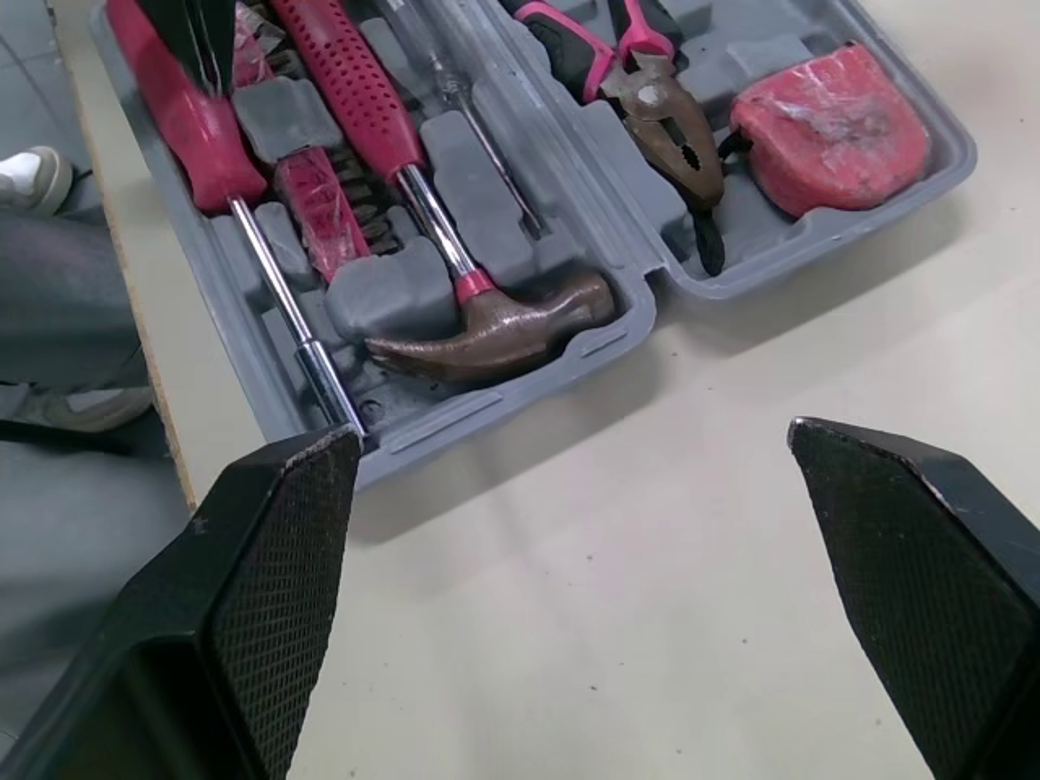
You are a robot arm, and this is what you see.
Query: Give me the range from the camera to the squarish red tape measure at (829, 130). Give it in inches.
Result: The camera is 7.9 in from the squarish red tape measure at (829, 130).
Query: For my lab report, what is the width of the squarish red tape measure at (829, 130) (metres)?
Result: Maybe 0.057 m.
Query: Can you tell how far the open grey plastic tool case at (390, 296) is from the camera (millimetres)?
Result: 187 mm.
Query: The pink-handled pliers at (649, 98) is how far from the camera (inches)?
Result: Close to 8.4 in.
